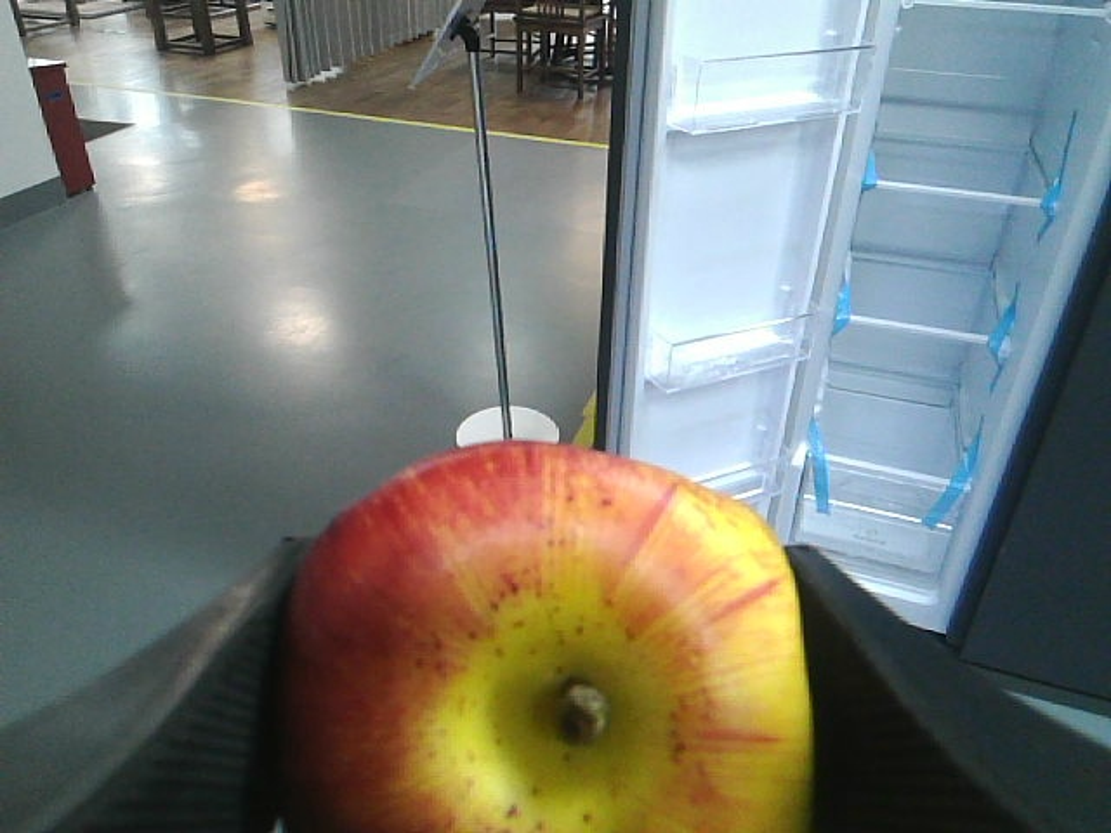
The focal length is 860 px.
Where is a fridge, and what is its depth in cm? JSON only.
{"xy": [865, 287], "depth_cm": 188.1}
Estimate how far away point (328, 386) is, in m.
2.546
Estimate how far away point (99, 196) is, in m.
3.878
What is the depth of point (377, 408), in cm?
244.9
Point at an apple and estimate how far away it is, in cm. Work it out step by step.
Location: (545, 637)
Edge pixels: (285, 636), (801, 636)
Size in pixels = 801 − 285 = 516 px
True size ≈ 5.9 cm
Distance = focal length × true size ÷ size in pixels = 860 × 5.9 ÷ 516 = 9.8 cm
